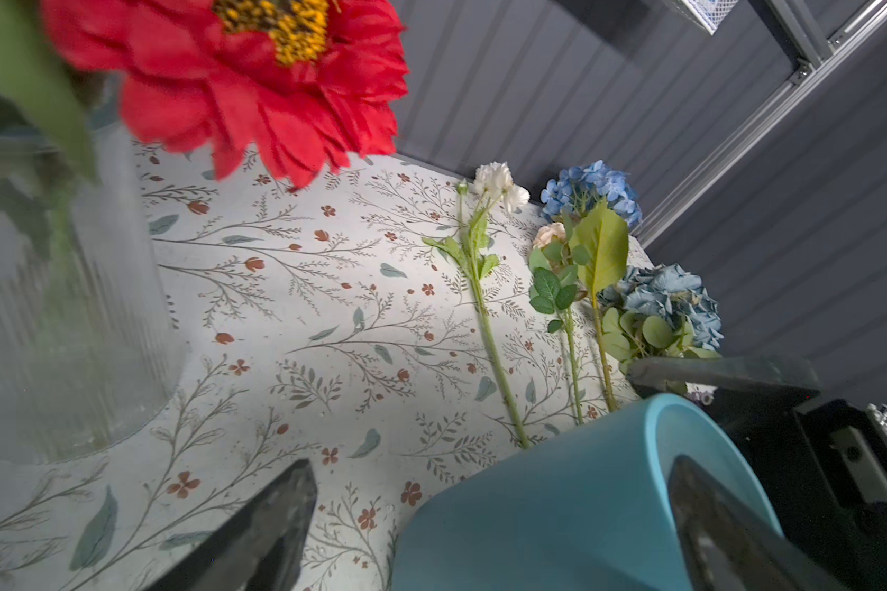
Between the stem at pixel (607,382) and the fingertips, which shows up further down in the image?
The fingertips
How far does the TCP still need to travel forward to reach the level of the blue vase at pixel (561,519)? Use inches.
About 0.9 inches
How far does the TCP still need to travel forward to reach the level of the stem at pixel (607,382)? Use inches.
About 11.7 inches
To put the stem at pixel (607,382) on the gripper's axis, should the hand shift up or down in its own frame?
Down
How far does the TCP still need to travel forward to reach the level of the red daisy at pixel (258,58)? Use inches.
About 1.2 inches
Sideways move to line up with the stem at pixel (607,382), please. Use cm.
Right by 16.0 centimetres
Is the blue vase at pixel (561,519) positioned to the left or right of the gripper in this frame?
Right
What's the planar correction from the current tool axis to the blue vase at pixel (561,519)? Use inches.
Right by 1.1 inches and down by 2.2 inches
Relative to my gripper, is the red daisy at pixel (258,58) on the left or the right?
Left
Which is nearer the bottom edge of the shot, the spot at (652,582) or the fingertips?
The spot at (652,582)
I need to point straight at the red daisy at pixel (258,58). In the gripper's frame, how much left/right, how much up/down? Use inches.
Left by 2.0 inches and up by 3.6 inches
